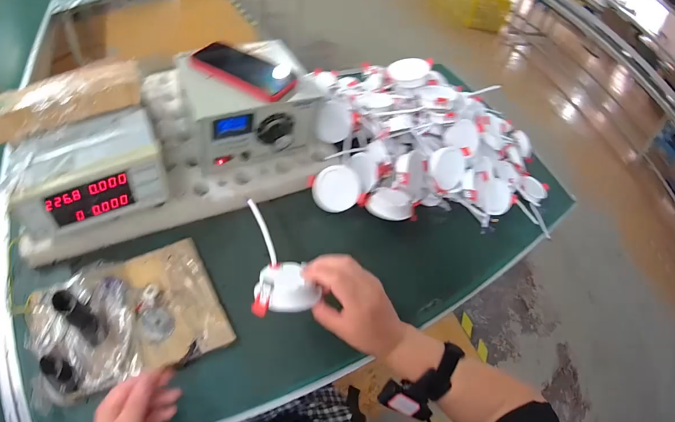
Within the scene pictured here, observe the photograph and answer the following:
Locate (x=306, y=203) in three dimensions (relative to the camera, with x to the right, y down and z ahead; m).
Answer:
(-0.050, -0.012, 0.575)

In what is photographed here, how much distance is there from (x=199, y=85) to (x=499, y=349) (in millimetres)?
1467

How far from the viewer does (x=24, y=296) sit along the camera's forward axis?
35.3 centimetres

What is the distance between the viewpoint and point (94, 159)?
0.351m

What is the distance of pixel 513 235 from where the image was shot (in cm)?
65.0

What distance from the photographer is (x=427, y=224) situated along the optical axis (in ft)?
1.928

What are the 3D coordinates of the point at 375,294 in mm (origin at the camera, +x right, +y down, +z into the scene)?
(41, 87, 359)

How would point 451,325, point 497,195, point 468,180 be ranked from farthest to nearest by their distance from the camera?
point 451,325
point 497,195
point 468,180

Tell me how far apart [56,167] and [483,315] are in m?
1.528

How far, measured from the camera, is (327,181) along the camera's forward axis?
0.569m

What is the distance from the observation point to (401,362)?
366 millimetres

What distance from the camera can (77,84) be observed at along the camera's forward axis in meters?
0.374

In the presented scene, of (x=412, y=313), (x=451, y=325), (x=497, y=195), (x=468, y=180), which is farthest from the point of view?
(x=451, y=325)

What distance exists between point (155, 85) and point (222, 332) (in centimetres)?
51.8

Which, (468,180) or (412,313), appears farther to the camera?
(468,180)

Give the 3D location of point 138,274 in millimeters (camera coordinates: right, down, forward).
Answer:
(-272, 92, 425)

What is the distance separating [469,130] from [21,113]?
74.0 cm

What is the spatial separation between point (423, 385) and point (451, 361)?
0.043 meters

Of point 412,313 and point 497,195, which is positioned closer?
point 412,313

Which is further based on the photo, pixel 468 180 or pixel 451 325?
pixel 451 325

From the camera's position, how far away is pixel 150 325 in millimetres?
386

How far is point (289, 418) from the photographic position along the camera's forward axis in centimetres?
48.7

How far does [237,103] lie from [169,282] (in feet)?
0.880
